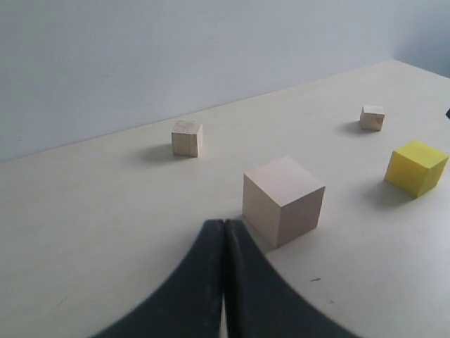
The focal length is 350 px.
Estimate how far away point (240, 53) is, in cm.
79.2
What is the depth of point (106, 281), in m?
0.435
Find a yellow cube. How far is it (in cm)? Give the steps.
Pixel: (416, 165)
Edges: (391, 156), (438, 179)
Span in pixels = √((438 - 391)² + (179 - 156)²) = 52 px
Actual span ≈ 8.1 cm
Distance from the camera = focal length · actual span / span in pixels = 350 · 8.1 / 52 = 54.5 cm
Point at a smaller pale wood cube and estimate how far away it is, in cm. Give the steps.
Pixel: (186, 133)
Edges: (187, 121), (187, 155)
Span in pixels = 155 - 121 = 34 px
Actual span ≈ 6.6 cm
Distance from the camera = focal length · actual span / span in pixels = 350 · 6.6 / 34 = 67.9 cm
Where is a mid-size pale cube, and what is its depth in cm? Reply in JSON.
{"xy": [283, 196], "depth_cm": 44.5}
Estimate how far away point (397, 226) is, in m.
0.508
